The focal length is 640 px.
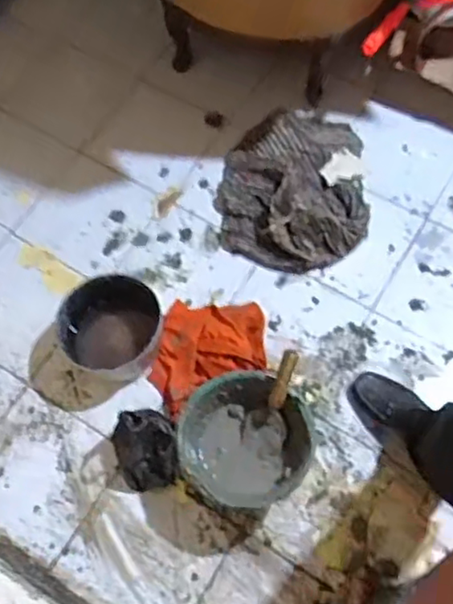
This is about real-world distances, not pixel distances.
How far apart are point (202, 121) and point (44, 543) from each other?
122.0cm

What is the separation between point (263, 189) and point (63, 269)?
55.4 centimetres

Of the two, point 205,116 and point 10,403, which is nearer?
point 10,403

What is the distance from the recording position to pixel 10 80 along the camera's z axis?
6.064 feet

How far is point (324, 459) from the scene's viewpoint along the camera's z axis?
55.59 inches

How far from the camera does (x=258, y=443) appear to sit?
4.434 feet

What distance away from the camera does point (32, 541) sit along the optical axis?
1.381 meters

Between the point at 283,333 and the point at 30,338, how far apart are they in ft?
2.050

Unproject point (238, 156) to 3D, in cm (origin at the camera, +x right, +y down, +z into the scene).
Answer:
(3.3, -39.5, 175.5)

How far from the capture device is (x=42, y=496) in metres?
1.408

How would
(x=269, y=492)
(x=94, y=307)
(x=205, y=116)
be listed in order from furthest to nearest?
(x=205, y=116)
(x=94, y=307)
(x=269, y=492)

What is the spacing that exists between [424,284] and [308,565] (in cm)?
72.1

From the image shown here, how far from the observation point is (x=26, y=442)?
1.451 metres

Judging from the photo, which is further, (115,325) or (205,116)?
(205,116)

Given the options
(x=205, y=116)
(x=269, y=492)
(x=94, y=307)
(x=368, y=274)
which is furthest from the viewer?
(x=205, y=116)

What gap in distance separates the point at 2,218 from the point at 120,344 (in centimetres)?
57.1

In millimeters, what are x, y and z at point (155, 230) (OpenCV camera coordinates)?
(-187, -187, 1678)

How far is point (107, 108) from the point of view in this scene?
190.0cm

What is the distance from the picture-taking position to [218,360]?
4.766 ft

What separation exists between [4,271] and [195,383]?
594 millimetres

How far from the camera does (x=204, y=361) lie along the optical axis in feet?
4.797

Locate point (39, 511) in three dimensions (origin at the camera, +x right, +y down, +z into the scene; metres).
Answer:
(-0.416, 0.466, 1.401)

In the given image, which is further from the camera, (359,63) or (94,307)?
(359,63)
